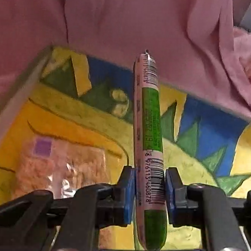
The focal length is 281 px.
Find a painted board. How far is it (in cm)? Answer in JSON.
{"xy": [57, 123], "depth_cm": 25.7}
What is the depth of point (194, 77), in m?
0.468
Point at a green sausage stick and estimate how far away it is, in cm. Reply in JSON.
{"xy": [148, 123], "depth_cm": 15.5}
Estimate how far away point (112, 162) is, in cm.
25.3
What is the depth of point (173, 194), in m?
0.111
